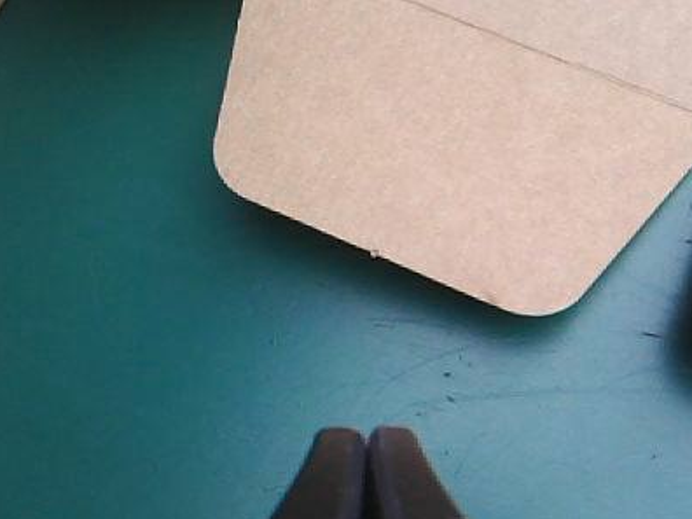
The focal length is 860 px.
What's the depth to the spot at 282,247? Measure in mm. That's 304 millimeters.
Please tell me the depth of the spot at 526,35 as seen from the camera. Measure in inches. 12.3 inches.
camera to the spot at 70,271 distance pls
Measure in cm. 31.2 centimeters from the camera.
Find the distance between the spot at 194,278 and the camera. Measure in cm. That's 30.5 centimeters.
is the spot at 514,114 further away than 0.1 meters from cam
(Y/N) Y
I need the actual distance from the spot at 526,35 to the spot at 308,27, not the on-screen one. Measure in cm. The distance is about 8.0 centimeters.
